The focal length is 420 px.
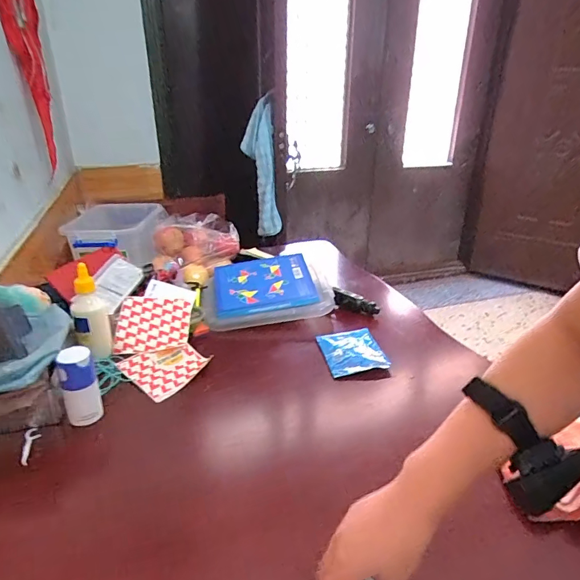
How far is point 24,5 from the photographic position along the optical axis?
1.02 meters

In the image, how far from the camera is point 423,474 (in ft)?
1.23

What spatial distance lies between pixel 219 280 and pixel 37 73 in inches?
31.25

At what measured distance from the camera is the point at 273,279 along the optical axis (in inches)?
38.28

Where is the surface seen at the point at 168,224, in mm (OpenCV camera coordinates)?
(-298, -162, 1031)

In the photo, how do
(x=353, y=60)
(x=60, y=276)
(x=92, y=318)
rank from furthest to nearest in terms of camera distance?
(x=353, y=60) > (x=60, y=276) > (x=92, y=318)

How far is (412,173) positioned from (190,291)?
88.02 inches

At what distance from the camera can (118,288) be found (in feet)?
2.95

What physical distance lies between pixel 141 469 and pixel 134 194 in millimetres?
1541

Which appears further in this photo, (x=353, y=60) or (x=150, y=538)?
(x=353, y=60)

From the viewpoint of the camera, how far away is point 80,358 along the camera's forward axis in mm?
593

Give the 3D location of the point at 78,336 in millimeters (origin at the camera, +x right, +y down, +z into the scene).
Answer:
(-372, 82, 738)

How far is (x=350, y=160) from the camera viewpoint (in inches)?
94.32

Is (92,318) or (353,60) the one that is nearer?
(92,318)

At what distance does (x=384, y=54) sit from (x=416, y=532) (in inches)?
92.46

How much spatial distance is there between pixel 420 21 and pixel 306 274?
204.5 centimetres

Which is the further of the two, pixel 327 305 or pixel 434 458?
pixel 327 305

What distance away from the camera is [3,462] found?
1.846 ft

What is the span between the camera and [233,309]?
916 mm

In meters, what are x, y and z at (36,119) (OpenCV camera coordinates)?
(-0.725, -0.487, 1.199)

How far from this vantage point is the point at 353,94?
2085mm

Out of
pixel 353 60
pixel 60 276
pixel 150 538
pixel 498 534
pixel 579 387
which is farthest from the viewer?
pixel 353 60

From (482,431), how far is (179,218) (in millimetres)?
891
